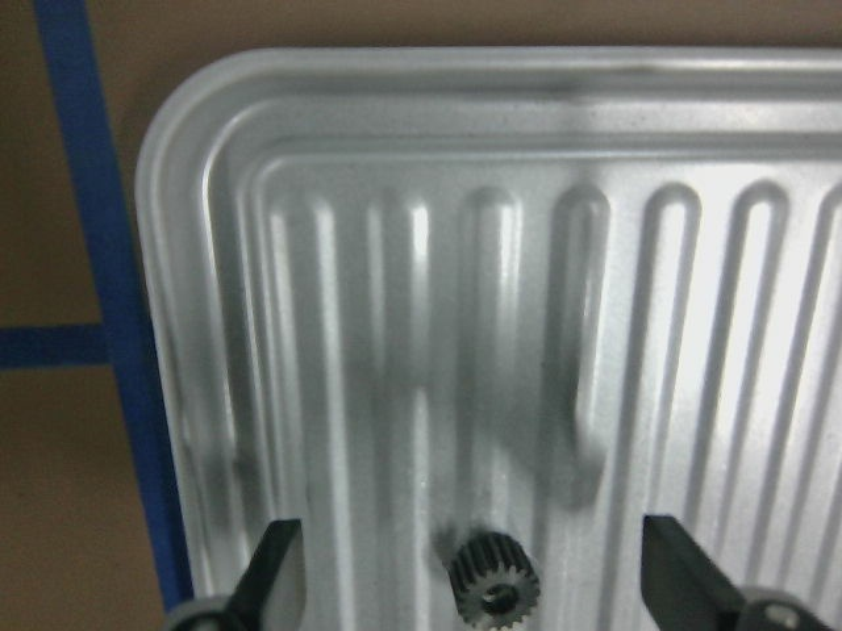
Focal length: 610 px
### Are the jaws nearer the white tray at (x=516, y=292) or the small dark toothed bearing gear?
small dark toothed bearing gear

